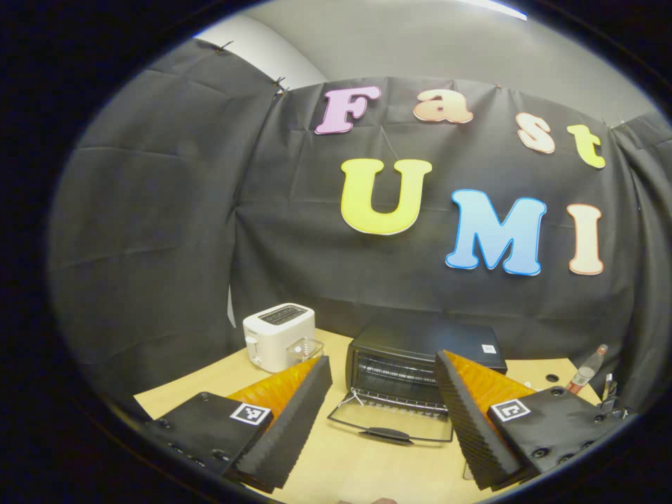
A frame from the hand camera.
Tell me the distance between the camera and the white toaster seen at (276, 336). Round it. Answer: 53 cm
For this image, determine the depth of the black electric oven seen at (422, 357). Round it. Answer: 38 cm
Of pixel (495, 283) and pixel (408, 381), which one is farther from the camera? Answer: pixel (495, 283)
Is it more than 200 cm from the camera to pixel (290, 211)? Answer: no
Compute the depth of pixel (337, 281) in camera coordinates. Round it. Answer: 86 cm
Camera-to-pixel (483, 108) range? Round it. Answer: 57 cm
